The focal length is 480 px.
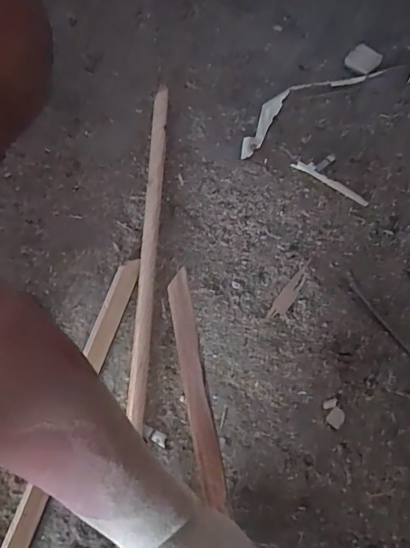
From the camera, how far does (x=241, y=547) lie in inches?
14.33

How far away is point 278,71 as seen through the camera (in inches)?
27.90

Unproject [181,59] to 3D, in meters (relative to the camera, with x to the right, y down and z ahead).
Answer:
(-0.035, -0.315, 0.709)

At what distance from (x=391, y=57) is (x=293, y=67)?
0.145 meters

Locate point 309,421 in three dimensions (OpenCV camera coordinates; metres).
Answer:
(0.115, 0.162, 0.524)

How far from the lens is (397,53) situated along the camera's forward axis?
2.328 ft

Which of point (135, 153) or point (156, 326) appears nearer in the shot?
point (156, 326)

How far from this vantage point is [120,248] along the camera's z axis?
23.88 inches

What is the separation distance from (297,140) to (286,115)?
0.145 feet

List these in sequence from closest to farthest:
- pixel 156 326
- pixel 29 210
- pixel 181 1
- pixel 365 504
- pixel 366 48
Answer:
pixel 365 504, pixel 156 326, pixel 29 210, pixel 366 48, pixel 181 1

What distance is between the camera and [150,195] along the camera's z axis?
2.020 ft

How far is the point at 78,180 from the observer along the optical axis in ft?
2.091

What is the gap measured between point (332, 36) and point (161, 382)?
22.60 inches

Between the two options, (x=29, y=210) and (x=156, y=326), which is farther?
(x=29, y=210)

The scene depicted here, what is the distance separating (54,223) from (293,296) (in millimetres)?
312

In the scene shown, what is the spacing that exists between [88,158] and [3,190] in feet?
0.389

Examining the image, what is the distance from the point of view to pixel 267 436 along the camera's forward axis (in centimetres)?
51.9

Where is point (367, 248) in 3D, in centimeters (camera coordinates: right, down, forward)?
(20.5, -3.2, 60.2)

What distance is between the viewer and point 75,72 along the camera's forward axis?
2.326 feet

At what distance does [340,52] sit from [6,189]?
0.520 m

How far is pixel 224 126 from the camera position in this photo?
26.30 inches

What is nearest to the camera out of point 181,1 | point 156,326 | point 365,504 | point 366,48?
point 365,504
